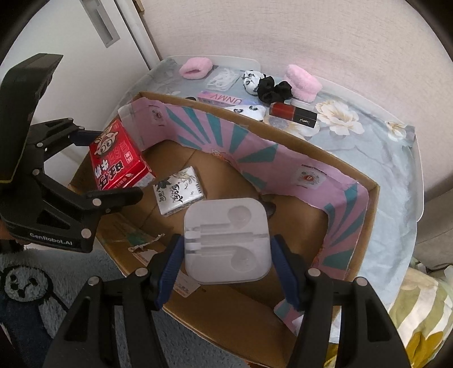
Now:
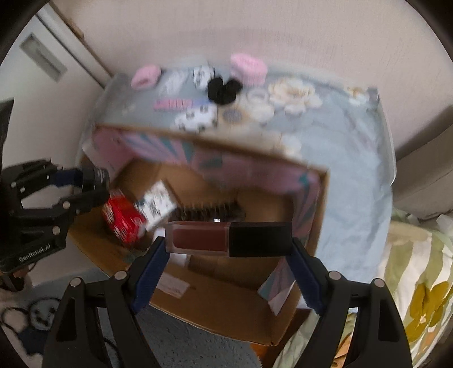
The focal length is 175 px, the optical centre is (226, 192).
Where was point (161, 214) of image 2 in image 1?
[183, 201]
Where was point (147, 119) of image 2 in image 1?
hidden
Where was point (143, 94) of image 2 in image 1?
[189, 83]
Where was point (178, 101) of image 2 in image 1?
[226, 97]
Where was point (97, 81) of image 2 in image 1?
[145, 60]
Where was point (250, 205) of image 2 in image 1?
[282, 214]
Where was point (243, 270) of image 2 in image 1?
[259, 283]
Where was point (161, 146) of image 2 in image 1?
[206, 126]
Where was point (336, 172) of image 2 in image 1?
hidden
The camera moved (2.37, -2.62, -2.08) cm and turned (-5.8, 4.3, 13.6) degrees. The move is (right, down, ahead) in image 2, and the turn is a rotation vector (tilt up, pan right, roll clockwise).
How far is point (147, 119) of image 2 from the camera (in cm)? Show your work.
In image 1: hidden, so can't triangulate
Depth by eye ~ 30.1 cm
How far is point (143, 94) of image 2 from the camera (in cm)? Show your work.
In image 1: (189, 83)
Lens distortion: too large to triangulate
Depth by eye ~ 32.5 cm
